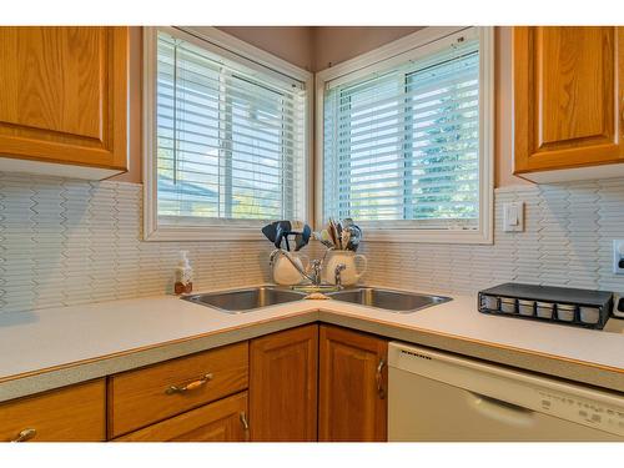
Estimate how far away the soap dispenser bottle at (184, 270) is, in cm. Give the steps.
Endpoints: (183, 250), (183, 294)
Physical span ≈ 18.1 cm
Span in pixels = 294 − 250 = 44 px
Focal length ≈ 370 px
Distance from the camera = focal length × physical span / span in pixels = 370 × 18.1 / 44 = 152.2 cm
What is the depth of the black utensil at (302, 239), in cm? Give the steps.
Endpoints: (311, 229), (294, 247)
Physical span ≈ 12.6 cm
Span in pixels = √((311 − 294)² + (247 − 229)²) = 25 px
Distance from the camera = focal length × physical span / span in pixels = 370 × 12.6 / 25 = 186.5 cm
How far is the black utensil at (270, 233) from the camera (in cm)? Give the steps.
Endpoints: (274, 221), (274, 243)
Physical span ≈ 10.8 cm
Span in pixels = 243 − 221 = 22 px
Distance from the camera = focal length × physical span / span in pixels = 370 × 10.8 / 22 = 181.6 cm
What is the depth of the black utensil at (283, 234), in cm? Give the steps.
Endpoints: (282, 220), (281, 249)
Physical span ≈ 13.9 cm
Span in pixels = √((282 − 281)² + (249 − 220)²) = 29 px
Distance from the camera = focal length × physical span / span in pixels = 370 × 13.9 / 29 = 177.3 cm
